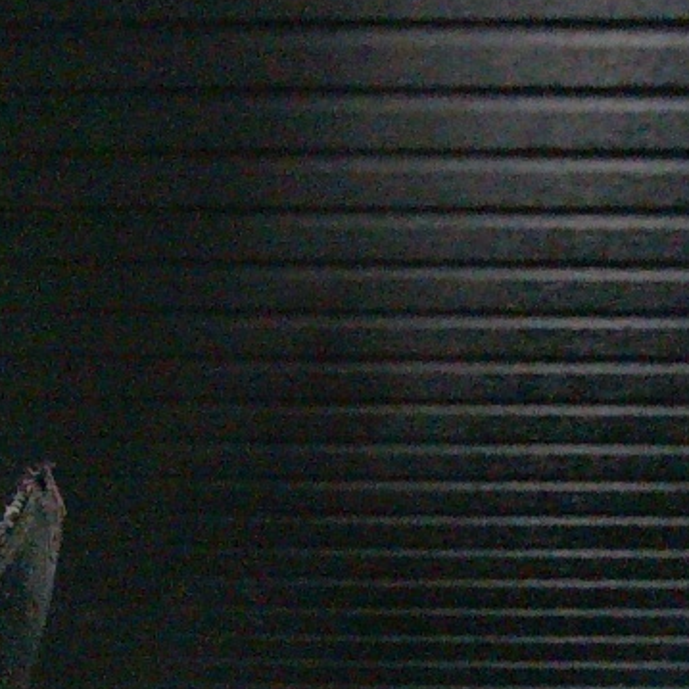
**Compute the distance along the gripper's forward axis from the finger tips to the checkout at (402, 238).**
0.198 m

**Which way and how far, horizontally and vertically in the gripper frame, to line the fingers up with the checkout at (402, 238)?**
Right by 0.030 m, down by 0.051 m

